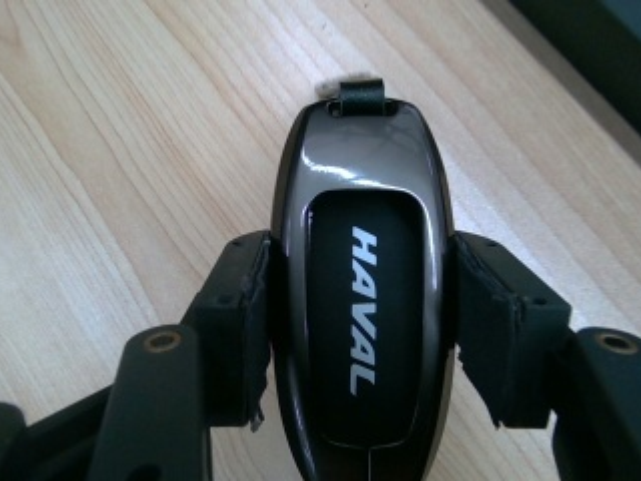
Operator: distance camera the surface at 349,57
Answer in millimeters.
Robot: 168 millimeters
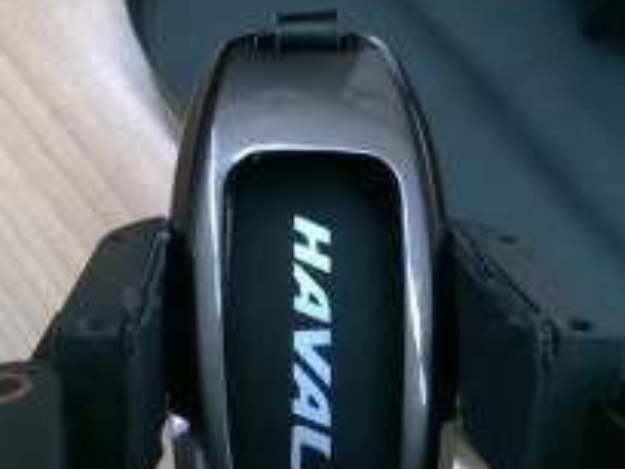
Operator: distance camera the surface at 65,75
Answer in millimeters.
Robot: 246 millimeters
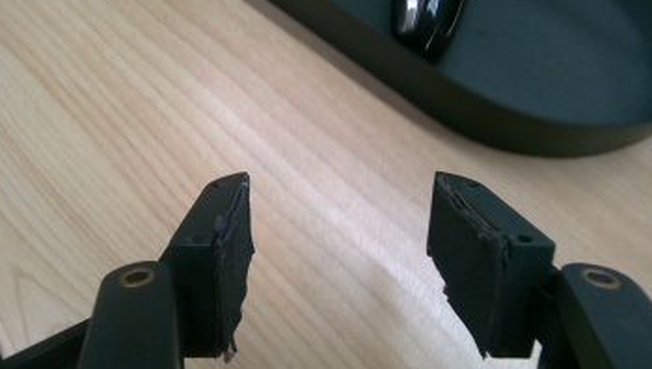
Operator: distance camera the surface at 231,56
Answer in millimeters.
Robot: 193 millimeters
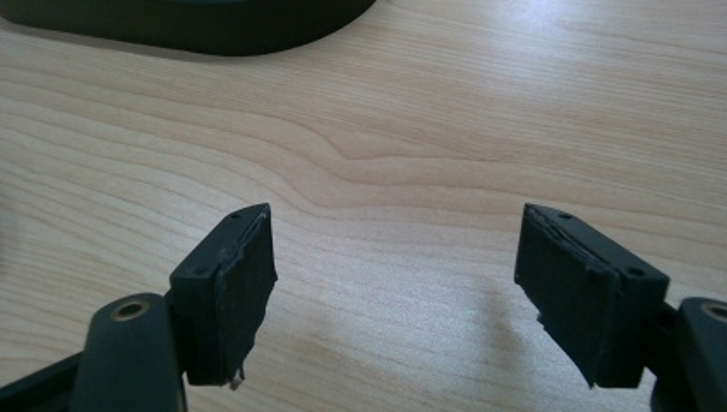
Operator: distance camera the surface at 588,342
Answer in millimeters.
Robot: 71 millimeters
